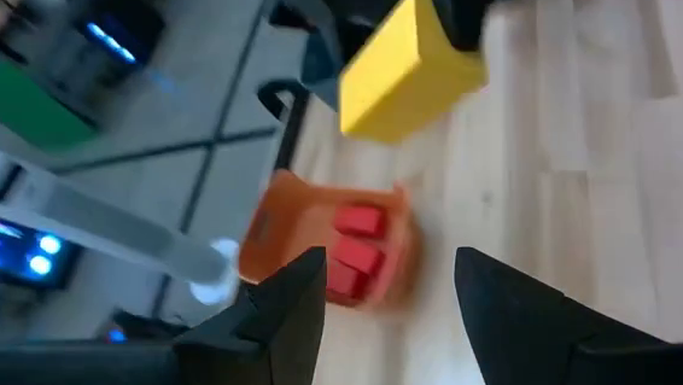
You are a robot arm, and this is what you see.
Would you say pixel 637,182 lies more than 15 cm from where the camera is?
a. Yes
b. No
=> a
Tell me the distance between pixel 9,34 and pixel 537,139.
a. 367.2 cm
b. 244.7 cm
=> a
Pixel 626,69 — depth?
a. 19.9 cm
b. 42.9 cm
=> b
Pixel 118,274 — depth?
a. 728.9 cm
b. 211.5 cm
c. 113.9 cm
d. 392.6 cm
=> b
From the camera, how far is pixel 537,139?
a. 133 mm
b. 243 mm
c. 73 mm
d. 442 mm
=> d
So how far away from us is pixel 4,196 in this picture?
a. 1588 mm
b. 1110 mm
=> b
